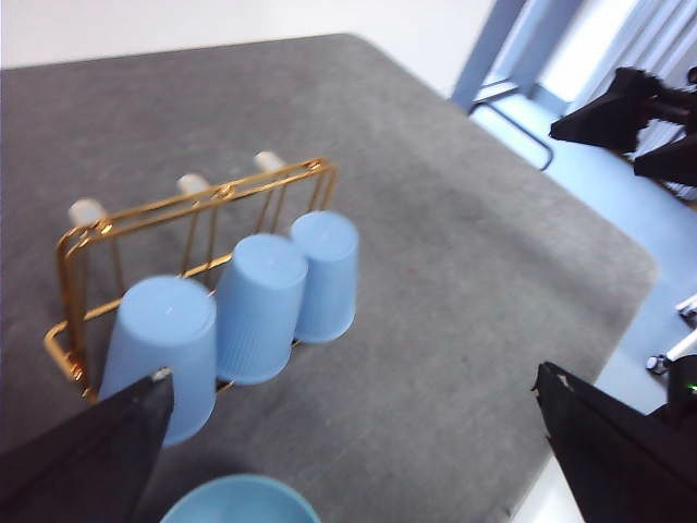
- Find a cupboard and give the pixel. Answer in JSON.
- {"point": null}
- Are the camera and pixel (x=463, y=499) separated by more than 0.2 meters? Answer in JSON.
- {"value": true}
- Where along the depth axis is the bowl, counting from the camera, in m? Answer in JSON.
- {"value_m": 0.361}
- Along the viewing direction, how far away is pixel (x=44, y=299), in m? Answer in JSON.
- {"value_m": 0.455}
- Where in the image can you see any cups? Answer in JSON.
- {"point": [260, 305]}
